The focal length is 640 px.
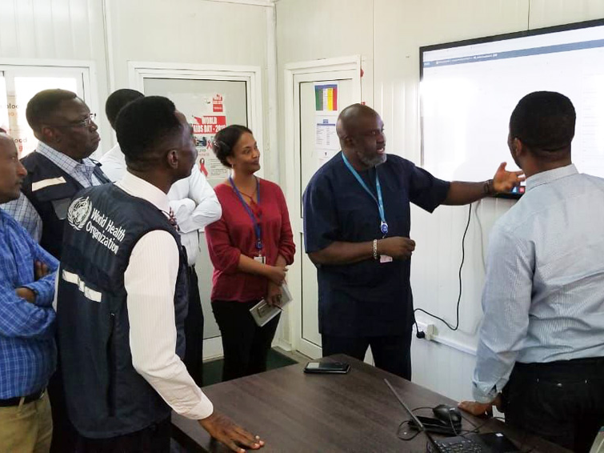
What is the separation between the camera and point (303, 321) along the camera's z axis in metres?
5.07

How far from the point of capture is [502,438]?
1584 millimetres

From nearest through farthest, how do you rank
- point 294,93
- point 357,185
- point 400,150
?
1. point 357,185
2. point 400,150
3. point 294,93

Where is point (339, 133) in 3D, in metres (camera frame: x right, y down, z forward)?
(0.15, -0.38, 2.60)

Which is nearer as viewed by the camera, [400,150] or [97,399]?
[97,399]

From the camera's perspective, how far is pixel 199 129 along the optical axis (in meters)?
4.93

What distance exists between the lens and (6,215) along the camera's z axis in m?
1.98

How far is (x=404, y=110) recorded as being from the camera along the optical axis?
3.77 m

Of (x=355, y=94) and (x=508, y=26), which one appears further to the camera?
(x=355, y=94)

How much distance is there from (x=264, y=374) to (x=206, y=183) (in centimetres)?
117

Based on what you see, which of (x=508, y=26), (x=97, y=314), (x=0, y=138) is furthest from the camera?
(x=508, y=26)

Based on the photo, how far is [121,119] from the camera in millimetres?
1597

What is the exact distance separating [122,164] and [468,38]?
1809mm

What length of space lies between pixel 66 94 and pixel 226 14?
2.85 m

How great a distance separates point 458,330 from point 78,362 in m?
2.35

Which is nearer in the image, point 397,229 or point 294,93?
point 397,229

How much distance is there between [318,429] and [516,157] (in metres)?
0.95

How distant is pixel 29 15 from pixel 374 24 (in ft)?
7.17

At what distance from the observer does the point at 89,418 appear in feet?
5.25

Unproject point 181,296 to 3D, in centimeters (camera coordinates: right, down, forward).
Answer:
(-29, 17, 160)

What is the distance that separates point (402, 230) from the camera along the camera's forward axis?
260 centimetres

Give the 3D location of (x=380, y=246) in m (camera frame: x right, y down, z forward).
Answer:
(0.30, 0.07, 2.45)

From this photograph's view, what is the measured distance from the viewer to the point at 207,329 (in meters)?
5.09
